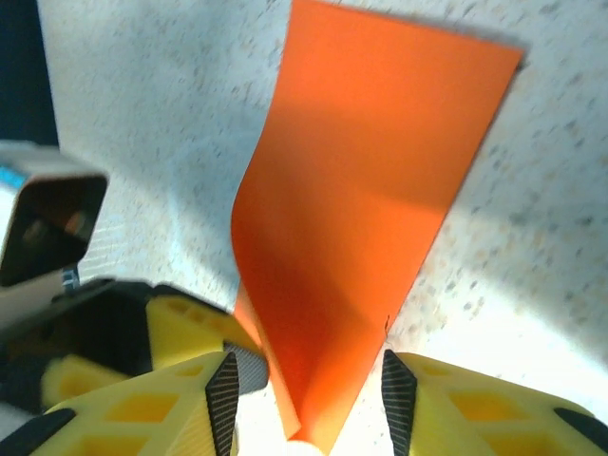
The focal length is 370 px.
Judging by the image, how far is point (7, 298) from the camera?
0.478ft

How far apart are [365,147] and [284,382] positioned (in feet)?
0.40

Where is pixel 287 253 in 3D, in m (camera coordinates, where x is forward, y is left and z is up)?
(0.177, 0.009, -0.010)

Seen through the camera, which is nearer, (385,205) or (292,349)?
(385,205)

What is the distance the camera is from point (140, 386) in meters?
0.07

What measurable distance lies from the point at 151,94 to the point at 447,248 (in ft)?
0.80

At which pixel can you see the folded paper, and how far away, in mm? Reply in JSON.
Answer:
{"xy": [370, 190], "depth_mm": 135}

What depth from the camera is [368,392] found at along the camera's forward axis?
155mm

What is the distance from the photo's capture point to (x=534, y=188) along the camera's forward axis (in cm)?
9.6

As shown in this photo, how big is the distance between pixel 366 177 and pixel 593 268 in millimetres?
73

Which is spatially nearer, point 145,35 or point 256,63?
point 256,63

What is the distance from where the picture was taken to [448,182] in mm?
113

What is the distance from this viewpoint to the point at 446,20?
4.11 inches

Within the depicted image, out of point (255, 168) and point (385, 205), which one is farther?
point (255, 168)

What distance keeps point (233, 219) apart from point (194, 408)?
0.483ft

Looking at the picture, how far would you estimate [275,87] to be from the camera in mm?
164

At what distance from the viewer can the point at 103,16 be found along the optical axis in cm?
31.8

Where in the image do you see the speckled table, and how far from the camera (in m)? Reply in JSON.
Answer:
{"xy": [142, 123], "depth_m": 0.292}

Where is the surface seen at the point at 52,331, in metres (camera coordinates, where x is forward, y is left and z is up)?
(0.144, 0.099, -0.039)
